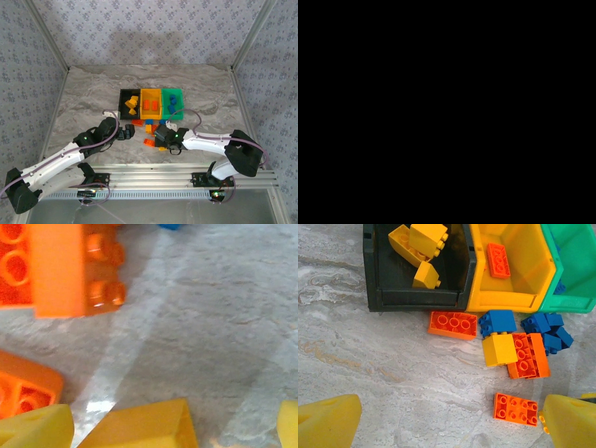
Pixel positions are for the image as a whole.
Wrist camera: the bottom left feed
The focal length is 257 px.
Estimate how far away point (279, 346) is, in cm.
10.5
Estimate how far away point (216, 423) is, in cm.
11.3
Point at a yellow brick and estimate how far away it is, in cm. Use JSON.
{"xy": [135, 442], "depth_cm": 8.4}
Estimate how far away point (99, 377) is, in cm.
12.0
